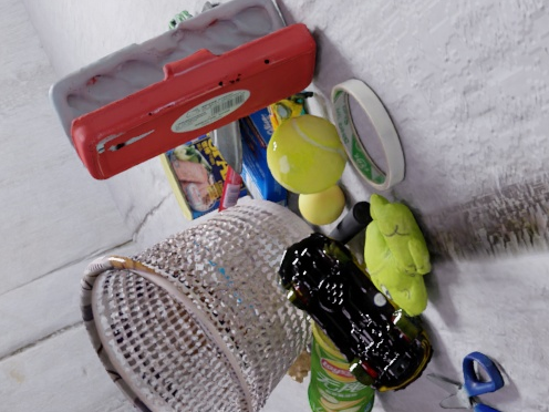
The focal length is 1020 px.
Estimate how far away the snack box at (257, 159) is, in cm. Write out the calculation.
Edges: (261, 109), (284, 205)
Real span ≈ 10.1 cm
Apparent span = √((284 − 261)² + (205 − 109)²) = 99 px
Depth = focal length × real span ÷ apparent span = 1020 × 10.1 ÷ 99 = 104.1 cm
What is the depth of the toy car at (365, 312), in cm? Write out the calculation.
Edges: (294, 243), (414, 380)
Real span ≈ 15.5 cm
Apparent span = √((414 − 294)² + (380 − 243)²) = 182 px
Depth = focal length × real span ÷ apparent span = 1020 × 15.5 ÷ 182 = 86.9 cm
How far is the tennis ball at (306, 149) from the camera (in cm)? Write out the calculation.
Edges: (266, 154), (346, 154)
Real span ≈ 6.5 cm
Apparent span = 346 − 266 = 80 px
Depth = focal length × real span ÷ apparent span = 1020 × 6.5 ÷ 80 = 82.9 cm
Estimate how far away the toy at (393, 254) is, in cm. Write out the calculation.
Edges: (405, 204), (395, 305)
Real span ≈ 7.7 cm
Apparent span = √((405 − 395)² + (305 − 204)²) = 101 px
Depth = focal length × real span ÷ apparent span = 1020 × 7.7 ÷ 101 = 77.8 cm
